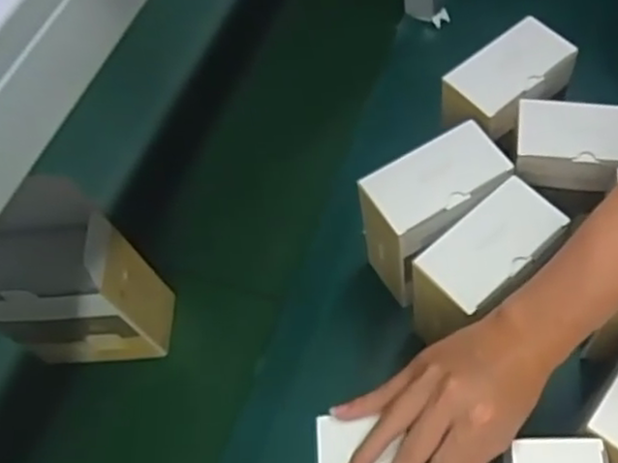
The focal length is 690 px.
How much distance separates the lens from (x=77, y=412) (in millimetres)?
700

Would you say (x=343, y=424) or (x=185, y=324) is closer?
(x=343, y=424)

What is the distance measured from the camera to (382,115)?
33.85 inches

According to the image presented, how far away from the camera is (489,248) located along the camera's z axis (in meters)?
0.53

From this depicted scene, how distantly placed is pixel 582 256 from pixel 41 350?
0.52 metres

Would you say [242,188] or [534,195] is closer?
[534,195]

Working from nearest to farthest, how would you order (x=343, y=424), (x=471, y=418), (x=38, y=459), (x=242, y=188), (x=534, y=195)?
(x=471, y=418)
(x=343, y=424)
(x=534, y=195)
(x=38, y=459)
(x=242, y=188)

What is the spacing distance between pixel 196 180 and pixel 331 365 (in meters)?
0.27

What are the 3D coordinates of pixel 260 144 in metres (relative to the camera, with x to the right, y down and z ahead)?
(-0.054, -0.104, 0.836)

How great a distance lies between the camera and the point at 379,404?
1.572 feet

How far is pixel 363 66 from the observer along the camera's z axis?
858 millimetres

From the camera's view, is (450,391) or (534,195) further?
(534,195)

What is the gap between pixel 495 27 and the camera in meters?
0.86

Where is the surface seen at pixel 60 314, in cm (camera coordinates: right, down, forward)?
(-19.9, 6.7, 61.3)

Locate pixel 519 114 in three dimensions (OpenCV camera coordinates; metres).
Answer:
(0.197, -0.109, 0.614)

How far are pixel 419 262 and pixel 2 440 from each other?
41.8cm

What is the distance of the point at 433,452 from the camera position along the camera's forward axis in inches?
17.12

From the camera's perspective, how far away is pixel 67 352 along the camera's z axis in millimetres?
703

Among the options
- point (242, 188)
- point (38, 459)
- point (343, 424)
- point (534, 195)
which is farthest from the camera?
point (242, 188)

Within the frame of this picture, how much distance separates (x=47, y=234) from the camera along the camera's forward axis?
0.61 meters

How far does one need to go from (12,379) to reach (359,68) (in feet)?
1.65

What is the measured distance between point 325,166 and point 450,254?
1.100 feet

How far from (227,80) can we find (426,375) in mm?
513
